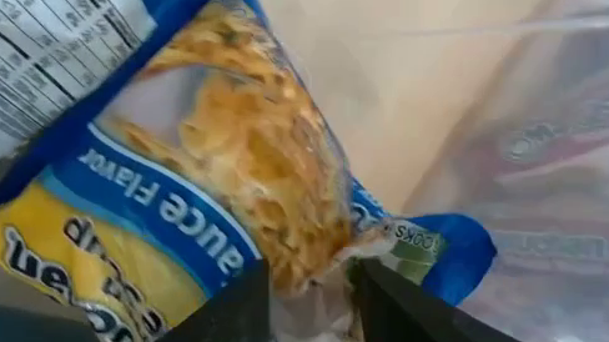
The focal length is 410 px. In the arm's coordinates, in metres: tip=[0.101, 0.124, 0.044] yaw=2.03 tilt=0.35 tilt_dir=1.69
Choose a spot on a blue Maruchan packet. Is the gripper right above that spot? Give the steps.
Blue Maruchan packet: at (181, 181)
Going straight down, the gripper lands at: (319, 273)
Offset right in the picture ≈ -0.032 m
Offset up in the picture ≈ 0.025 m
Picture right, in the arm's axes = (cos(yaw), sin(yaw)) = (cos(2.03), sin(2.03)) = (-0.443, 0.896)
Picture up, in the arm's axes = (-sin(yaw), cos(yaw)) = (-0.896, -0.443)
Move = offset right × picture right + offset up × picture up = -0.032 × (-0.443, 0.896) + 0.025 × (-0.896, -0.443) = (-0.008, -0.040) m
Target = tip + move = (0.101, 0.124) + (-0.008, -0.040) = (0.093, 0.084) m
Length of the move = √((-0.008)² + (-0.040)²) = 0.041 m
Lined up (within 0.02 m)? 0.041 ≥ 0.02, so no
